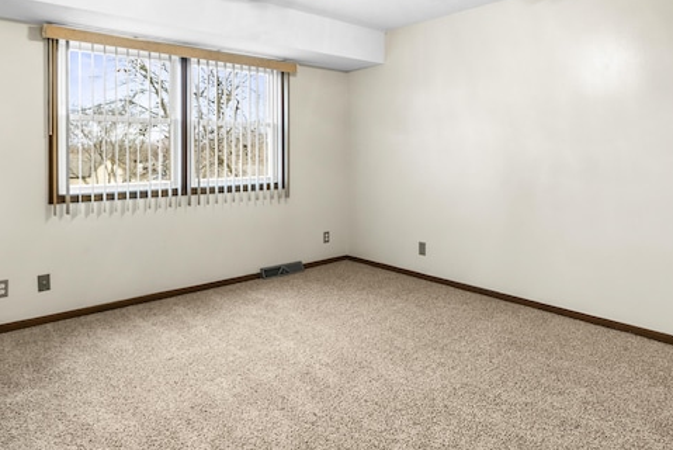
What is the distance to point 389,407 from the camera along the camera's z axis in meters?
2.36

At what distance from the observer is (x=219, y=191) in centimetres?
450

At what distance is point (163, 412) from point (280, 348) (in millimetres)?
901

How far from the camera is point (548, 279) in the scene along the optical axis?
3758 mm

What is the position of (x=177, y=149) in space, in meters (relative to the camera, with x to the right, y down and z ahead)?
(-1.34, -0.64, 4.24)

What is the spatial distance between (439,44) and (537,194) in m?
1.65

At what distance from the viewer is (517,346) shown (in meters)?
3.10

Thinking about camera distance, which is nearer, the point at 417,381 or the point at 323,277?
the point at 417,381

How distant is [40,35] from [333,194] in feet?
9.67

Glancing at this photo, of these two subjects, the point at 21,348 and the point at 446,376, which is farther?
the point at 21,348

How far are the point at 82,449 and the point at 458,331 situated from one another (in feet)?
7.54

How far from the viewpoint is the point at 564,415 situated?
225 cm

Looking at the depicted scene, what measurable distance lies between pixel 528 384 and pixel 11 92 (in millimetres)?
3730

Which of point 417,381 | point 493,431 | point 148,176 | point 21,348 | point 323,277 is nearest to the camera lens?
point 493,431

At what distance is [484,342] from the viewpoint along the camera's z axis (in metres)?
3.17

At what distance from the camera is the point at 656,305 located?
10.4 feet

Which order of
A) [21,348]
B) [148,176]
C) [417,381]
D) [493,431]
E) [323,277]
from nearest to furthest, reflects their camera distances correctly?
[493,431] < [417,381] < [21,348] < [148,176] < [323,277]

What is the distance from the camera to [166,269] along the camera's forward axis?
167 inches

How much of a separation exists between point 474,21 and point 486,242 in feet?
6.12

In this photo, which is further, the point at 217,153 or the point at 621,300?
the point at 217,153

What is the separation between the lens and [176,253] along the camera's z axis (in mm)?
4287

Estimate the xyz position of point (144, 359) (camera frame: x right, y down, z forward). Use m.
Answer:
(-1.13, 0.79, 2.98)

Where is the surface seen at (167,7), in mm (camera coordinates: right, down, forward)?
(-1182, -1528, 3490)
